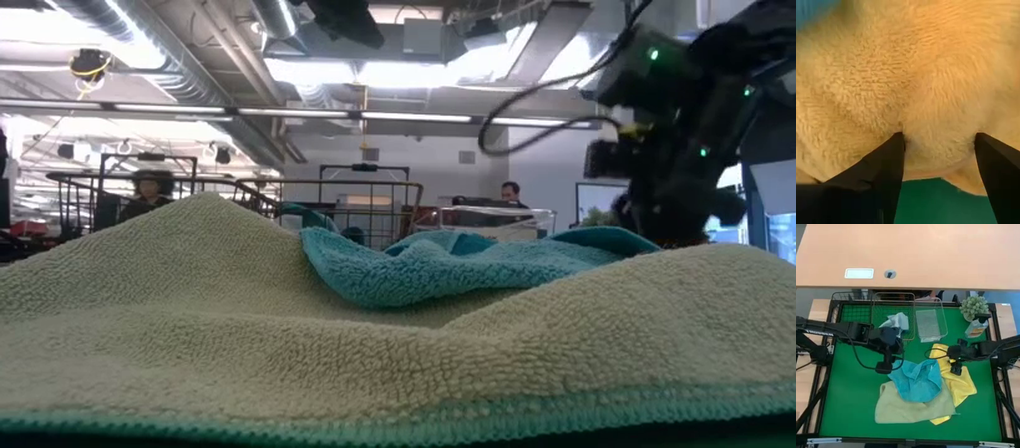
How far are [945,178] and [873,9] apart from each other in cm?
10.5

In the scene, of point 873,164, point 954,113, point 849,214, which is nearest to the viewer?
point 849,214

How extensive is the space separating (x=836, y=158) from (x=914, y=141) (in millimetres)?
41

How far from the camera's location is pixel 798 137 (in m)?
0.106

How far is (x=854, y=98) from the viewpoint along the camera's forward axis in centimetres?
10.8

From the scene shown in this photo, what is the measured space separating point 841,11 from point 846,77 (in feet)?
0.116

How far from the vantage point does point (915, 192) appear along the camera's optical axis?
0.129 m

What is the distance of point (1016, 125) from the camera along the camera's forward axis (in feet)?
0.403

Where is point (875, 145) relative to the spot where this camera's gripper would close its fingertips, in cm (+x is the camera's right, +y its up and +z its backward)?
(-3.4, 0.1, 0.0)

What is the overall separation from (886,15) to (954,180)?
0.337ft

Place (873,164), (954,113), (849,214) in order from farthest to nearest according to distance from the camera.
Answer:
1. (954,113)
2. (873,164)
3. (849,214)

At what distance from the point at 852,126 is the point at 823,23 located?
56mm

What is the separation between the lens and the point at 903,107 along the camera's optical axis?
0.360ft

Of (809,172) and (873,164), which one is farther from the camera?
(809,172)

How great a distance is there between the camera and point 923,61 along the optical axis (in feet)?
0.364

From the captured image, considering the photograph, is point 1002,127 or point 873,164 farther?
point 1002,127

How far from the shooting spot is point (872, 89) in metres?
0.108

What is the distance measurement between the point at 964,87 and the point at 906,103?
0.032 metres

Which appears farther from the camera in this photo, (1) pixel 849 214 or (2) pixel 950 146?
(2) pixel 950 146

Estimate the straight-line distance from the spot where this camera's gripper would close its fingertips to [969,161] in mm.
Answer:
22

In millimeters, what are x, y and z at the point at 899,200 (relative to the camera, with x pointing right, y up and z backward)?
(-5, -56, -129)

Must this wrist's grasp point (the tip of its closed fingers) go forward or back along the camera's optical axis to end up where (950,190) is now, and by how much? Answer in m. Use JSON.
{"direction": "forward", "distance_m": 0.021}

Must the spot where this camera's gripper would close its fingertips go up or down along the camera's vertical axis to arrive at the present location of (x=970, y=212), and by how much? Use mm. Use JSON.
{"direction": "down", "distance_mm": 47}

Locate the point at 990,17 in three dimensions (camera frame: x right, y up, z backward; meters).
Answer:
(0.046, 0.053, -0.110)

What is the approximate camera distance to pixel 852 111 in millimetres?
108

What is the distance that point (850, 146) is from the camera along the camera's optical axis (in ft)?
0.348

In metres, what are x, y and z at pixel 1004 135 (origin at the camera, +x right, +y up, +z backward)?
(0.060, -0.015, -0.121)
